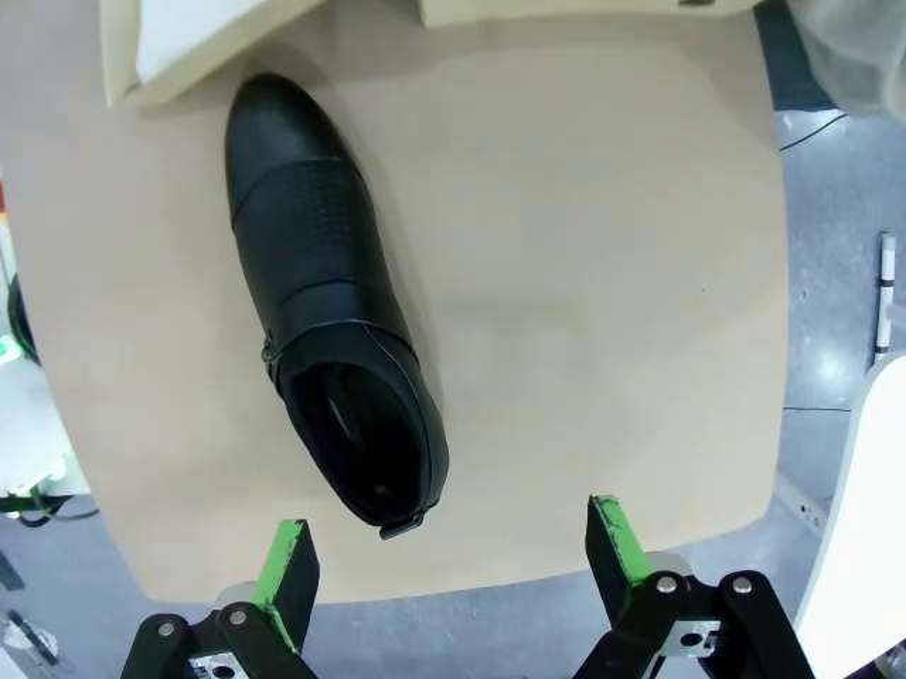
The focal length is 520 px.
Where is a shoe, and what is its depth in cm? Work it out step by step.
Location: (385, 442)
Edge pixels: (264, 325), (390, 285)
Size in pixels = √((390 - 264)² + (325 - 285)²) = 132 px
Real size ≈ 6.9 cm
Distance = focal length × real size / size in pixels = 520 × 6.9 / 132 = 27.2 cm
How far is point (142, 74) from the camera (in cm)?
23.4
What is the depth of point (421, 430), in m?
0.257
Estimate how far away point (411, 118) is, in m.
0.291
